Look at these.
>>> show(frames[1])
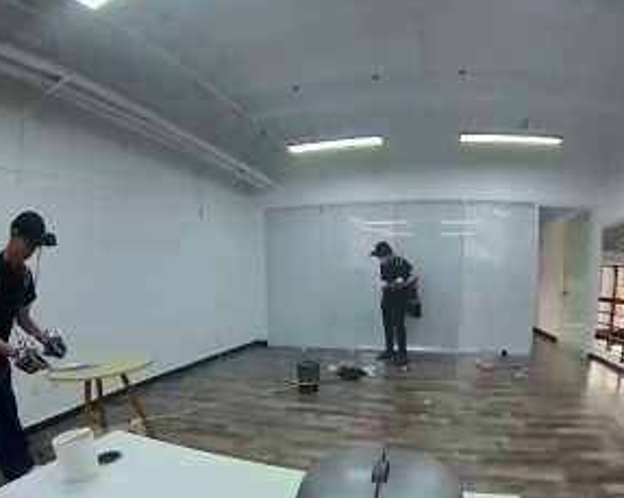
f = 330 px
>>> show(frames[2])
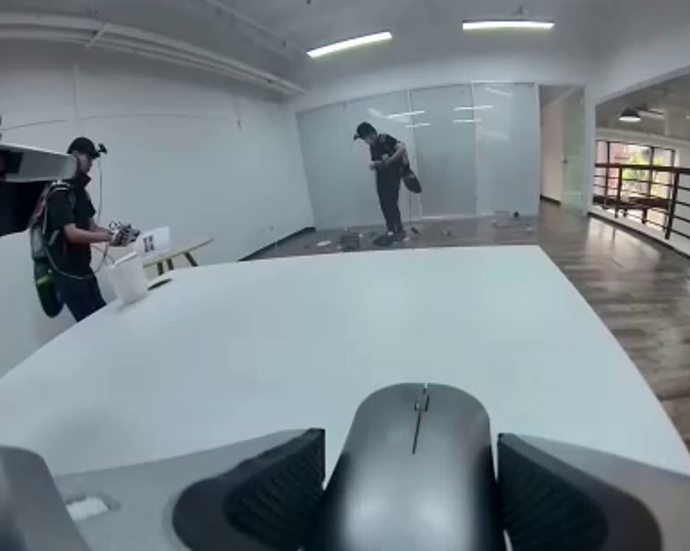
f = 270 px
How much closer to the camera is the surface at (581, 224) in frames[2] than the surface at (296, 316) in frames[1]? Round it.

7 ft.

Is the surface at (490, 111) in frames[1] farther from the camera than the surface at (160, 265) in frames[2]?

Yep.

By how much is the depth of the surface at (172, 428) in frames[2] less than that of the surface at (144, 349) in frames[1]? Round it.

10 ft.

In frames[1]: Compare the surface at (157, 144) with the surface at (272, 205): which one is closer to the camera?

The surface at (157, 144).

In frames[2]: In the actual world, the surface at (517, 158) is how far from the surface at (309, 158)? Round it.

Roughly 11 ft.

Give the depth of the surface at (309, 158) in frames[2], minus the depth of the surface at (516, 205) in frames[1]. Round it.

2 ft.

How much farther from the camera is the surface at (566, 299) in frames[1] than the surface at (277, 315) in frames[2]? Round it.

13 ft.

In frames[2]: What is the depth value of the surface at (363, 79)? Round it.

Roughly 13 ft.

